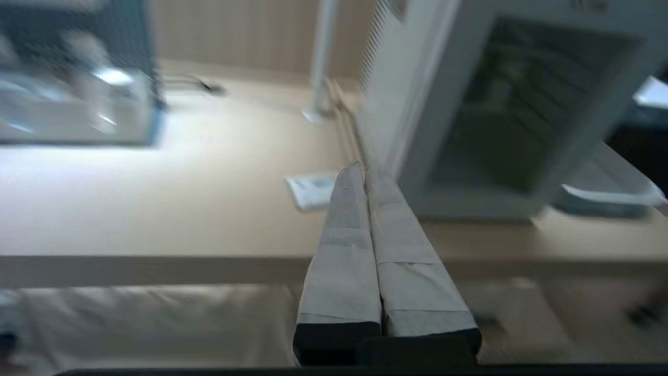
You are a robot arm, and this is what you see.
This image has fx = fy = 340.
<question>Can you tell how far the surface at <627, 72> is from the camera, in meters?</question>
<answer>Approximately 0.525 m.</answer>
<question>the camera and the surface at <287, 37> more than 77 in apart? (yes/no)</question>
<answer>No.</answer>
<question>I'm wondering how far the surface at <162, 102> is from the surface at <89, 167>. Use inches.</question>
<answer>Approximately 9.4 in.</answer>
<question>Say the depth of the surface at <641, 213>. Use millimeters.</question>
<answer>Approximately 837 mm.</answer>
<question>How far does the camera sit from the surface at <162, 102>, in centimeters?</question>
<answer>Approximately 81.3 cm.</answer>
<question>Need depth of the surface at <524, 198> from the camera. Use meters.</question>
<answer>Approximately 0.690 m.</answer>
